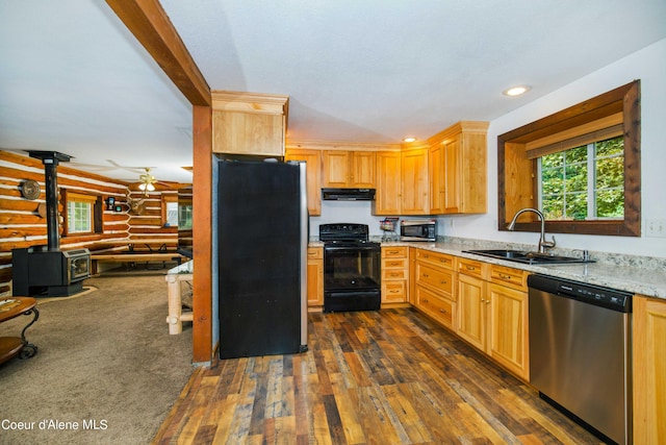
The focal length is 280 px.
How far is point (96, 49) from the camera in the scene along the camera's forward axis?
183cm

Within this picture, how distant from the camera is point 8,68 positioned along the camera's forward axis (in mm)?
2039

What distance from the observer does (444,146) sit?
352 cm

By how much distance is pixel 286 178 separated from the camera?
2.53m

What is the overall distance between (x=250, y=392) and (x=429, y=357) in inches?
58.9

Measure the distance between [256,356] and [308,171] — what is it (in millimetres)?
2372

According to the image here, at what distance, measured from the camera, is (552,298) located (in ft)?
5.84

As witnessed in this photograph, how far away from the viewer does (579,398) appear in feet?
5.36

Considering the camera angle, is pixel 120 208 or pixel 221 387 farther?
pixel 120 208

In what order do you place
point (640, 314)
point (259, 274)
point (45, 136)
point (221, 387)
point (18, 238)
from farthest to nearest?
point (18, 238) → point (45, 136) → point (259, 274) → point (221, 387) → point (640, 314)

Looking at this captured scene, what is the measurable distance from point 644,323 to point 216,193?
9.46 feet

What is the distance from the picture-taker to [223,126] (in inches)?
95.9

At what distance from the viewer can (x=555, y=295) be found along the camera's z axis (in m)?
1.76

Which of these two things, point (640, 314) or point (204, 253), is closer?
point (640, 314)

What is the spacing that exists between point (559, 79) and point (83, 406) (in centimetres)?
418

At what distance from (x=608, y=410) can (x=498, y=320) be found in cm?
80

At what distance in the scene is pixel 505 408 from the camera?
1811mm

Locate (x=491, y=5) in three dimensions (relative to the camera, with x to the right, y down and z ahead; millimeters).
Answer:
(816, -1114, 1448)

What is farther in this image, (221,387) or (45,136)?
(45,136)

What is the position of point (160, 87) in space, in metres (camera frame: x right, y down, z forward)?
(-1.44, -1.13, 2.36)

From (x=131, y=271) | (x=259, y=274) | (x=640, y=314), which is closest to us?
(x=640, y=314)

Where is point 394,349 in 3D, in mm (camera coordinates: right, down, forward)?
(575, 1179, 2615)

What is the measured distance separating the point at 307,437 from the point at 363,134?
3126mm
